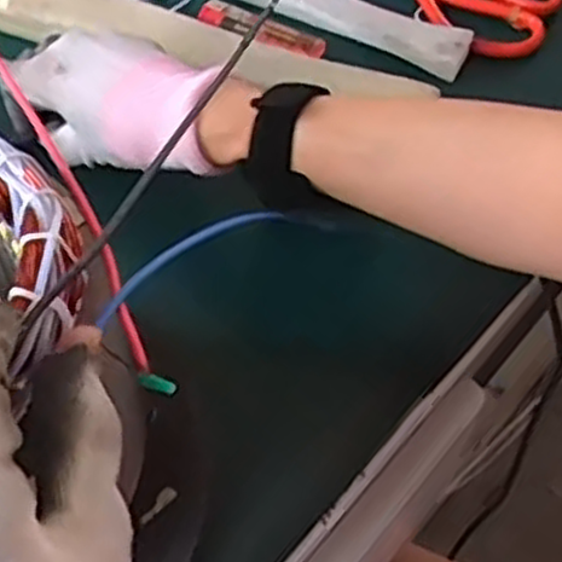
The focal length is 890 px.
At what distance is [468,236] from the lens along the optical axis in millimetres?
377

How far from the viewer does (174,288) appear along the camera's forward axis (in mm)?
512

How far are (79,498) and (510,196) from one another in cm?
20.3

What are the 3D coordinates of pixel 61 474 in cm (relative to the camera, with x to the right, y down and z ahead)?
(-5.9, 5.1, 24.7)

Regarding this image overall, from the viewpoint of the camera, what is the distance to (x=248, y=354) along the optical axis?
1.706 feet

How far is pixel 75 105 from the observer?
0.44m

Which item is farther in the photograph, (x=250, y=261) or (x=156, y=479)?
(x=250, y=261)

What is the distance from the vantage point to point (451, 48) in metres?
0.55

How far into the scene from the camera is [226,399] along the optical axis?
53.0cm

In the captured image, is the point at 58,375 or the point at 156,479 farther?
the point at 156,479

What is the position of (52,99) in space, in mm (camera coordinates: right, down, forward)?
(-117, -93, 451)

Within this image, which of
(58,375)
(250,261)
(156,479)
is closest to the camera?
(58,375)

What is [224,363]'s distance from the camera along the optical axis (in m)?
0.53

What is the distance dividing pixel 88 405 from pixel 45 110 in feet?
0.83

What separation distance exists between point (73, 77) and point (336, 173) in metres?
0.15

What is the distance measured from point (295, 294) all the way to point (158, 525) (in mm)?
151

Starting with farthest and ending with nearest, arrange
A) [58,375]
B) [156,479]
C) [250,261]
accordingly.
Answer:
[250,261] → [156,479] → [58,375]

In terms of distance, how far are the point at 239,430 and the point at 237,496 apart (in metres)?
0.04

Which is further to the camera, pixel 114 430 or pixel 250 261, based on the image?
pixel 250 261

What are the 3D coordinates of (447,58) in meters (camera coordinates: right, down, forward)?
(0.105, -0.140, 0.544)

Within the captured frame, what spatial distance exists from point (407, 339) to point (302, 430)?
0.291 feet

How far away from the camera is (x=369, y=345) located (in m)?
0.50

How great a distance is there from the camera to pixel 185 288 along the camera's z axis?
51.2cm
